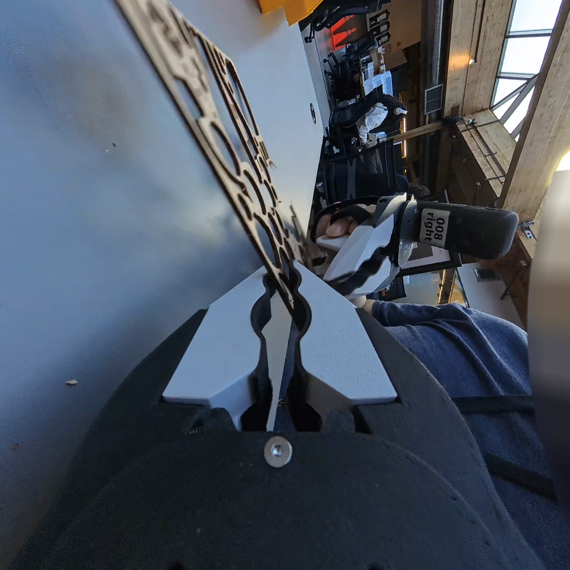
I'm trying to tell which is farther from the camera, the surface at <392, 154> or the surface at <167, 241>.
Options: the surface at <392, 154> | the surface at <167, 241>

the surface at <392, 154>

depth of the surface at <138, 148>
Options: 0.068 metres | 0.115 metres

0.115 metres

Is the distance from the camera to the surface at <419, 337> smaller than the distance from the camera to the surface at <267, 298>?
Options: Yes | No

No

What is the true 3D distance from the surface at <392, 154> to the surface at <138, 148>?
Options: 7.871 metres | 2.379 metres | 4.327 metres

2.379 metres

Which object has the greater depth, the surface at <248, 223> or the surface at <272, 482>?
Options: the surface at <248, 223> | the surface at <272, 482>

the surface at <248, 223>

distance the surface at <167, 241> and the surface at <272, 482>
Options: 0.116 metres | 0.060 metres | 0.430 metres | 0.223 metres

0.116 metres

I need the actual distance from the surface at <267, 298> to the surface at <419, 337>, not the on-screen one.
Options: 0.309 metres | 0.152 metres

0.309 metres

